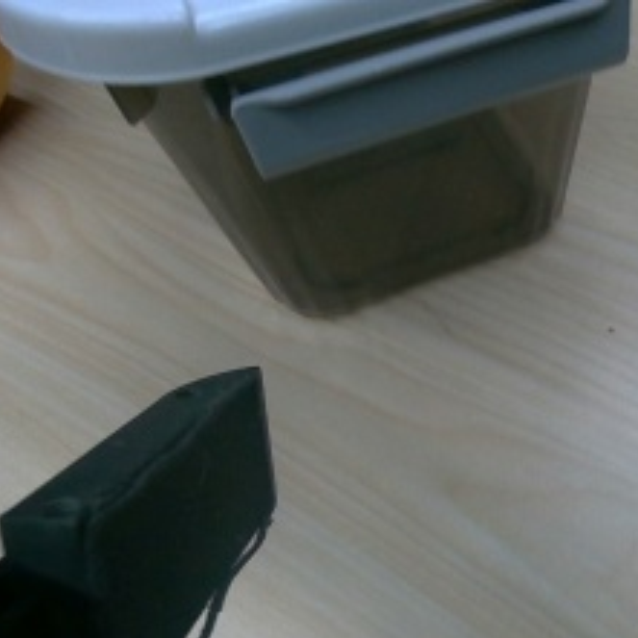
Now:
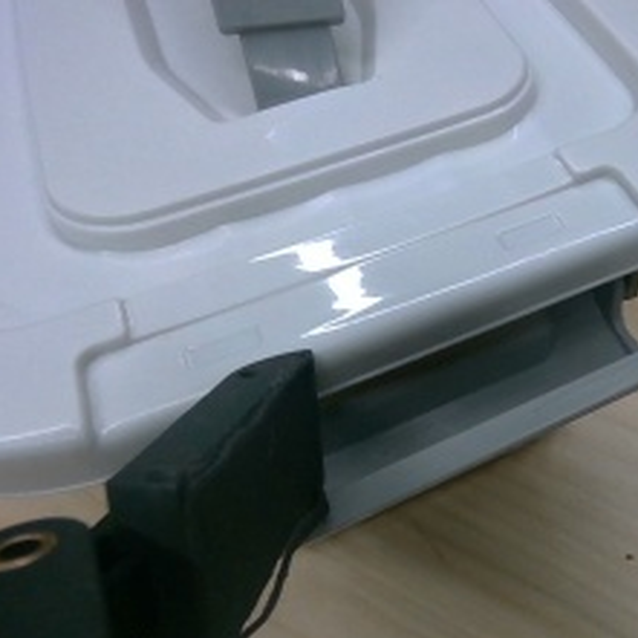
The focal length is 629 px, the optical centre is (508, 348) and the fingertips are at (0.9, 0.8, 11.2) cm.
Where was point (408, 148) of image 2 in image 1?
out of view
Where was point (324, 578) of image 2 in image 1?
[345, 344]
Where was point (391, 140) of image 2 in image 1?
out of view
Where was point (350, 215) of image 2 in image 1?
out of view
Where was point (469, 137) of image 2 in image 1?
out of view
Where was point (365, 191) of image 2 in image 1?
out of view
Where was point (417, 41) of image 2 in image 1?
out of view
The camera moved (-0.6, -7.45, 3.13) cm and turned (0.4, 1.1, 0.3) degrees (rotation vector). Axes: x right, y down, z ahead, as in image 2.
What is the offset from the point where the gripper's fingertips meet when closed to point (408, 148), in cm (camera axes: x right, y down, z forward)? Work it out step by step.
Same point in image 1: out of view, so can't triangulate
Depth by eye ≈ 12.7 cm
Right of the camera = (x − centre x) × depth / focal length = (408 − 508) × 12.7 / 629 = -2.0 cm
Down from the camera = (y − centre y) × depth / focal length = (148 − 348) × 12.7 / 629 = -4.0 cm
Offset = (right, down, depth) − fingertips = (-2.0, -4.0, 12.7) − (0.9, 0.8, 11.2) = (-2.9, -4.8, 1.5) cm
Between the fingers? no
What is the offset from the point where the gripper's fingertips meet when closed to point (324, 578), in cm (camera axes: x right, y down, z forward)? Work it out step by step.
Same point in image 1: (345, 344)
Lens distortion: small
Corrected for the turn = (345, 344) rotated by (-0.4, -1.1, -0.3) degrees = (332, 349)
Disparity in y = 349 − 578 = -229 px
Pixels from centre = 349 − 348 = 1 px
Depth = (focal length × move down − pixels from centre × move ahead) / disparity = (629 × (-7.45) − 1 × 3.13) / (-229) = (-4686.05 − 3.13) / (-229) = -4689.18 / (-229) = 20.5 cm
Right of the camera = (x − centre x) × depth / focal length = (324 − 508) × 20.5 / 629 = -6.0 cm
Down from the camera = (y − centre y) × depth / focal length = (578 − 348) × 20.5 / 629 = 7.5 cm
Offset = (right, down, depth) − fingertips = (-6.0, 7.5, 20.5) − (0.9, 0.8, 11.2) = (-6.9, 6.7, 9.3) cm
Between the fingers? no
